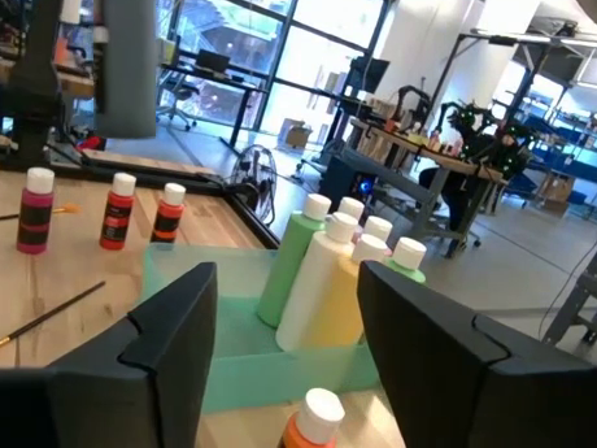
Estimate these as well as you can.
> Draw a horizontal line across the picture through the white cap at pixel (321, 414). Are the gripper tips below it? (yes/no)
No.
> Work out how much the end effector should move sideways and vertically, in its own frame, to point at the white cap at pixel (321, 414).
The sideways and vertical offset from the gripper's axis to the white cap at pixel (321, 414) is 3 centimeters to the right and 15 centimeters down.
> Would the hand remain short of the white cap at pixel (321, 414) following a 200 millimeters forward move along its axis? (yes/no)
no
